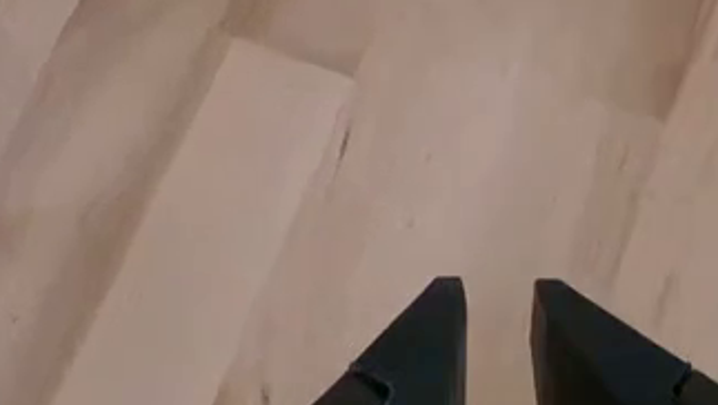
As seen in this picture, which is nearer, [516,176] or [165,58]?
[516,176]

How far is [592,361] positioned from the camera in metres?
0.076

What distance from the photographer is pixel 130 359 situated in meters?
0.205

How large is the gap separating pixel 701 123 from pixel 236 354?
14.8 cm

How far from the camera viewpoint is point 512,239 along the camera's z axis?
200 mm

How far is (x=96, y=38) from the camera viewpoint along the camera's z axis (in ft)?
0.751

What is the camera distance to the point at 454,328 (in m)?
0.087

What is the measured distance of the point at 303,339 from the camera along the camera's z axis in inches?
7.89

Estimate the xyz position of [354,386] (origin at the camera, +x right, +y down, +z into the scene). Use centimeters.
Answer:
(0.0, 1.8, 7.2)

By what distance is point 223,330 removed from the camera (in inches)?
8.02

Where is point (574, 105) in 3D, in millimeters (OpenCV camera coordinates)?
(64, -29, 207)

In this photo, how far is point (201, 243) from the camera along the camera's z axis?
0.689 feet

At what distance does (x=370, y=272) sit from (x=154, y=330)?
0.199 feet

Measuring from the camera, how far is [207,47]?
224 millimetres

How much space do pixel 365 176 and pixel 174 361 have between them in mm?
72

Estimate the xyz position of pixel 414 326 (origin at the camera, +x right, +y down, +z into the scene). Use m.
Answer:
(0.007, 0.015, 0.087)

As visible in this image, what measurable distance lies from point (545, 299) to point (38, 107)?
0.592 feet

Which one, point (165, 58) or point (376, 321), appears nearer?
point (376, 321)

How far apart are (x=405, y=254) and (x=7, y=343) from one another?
111mm

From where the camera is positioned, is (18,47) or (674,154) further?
(18,47)
